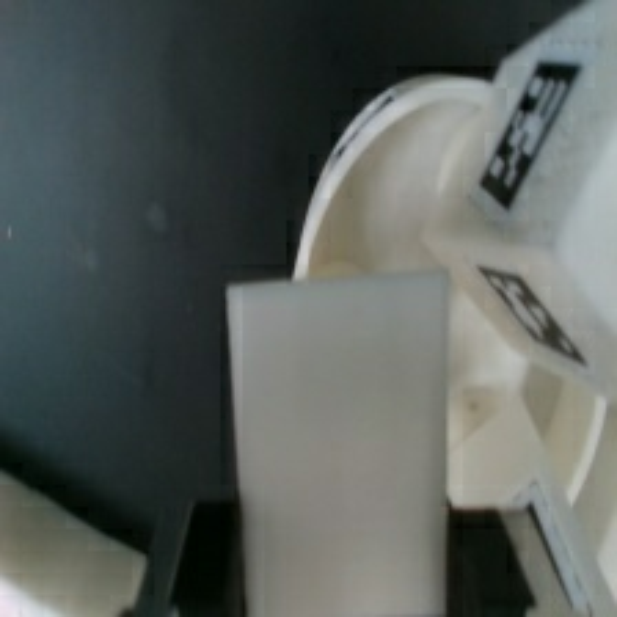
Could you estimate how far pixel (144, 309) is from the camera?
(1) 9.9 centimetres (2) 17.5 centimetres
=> 2
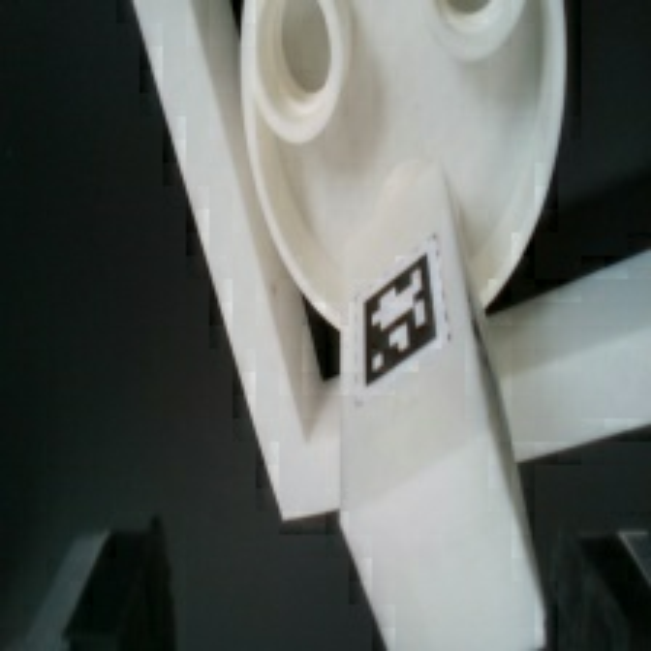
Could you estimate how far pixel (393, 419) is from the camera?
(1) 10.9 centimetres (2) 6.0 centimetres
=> 1
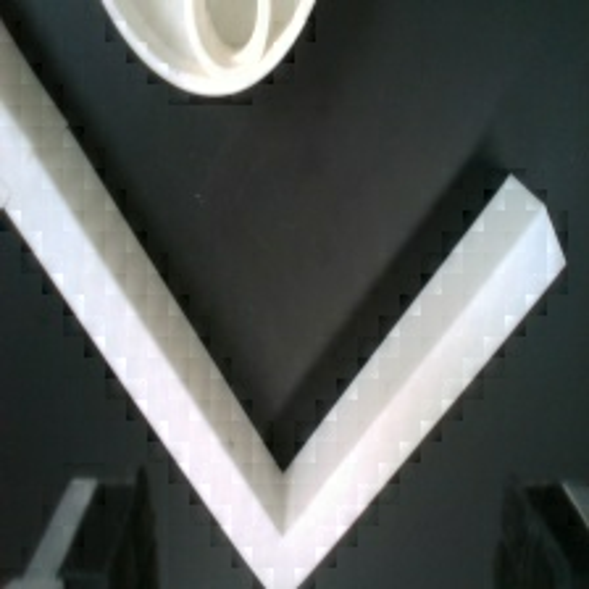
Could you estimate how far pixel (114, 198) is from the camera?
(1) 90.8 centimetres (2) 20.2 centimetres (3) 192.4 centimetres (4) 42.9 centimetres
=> 2
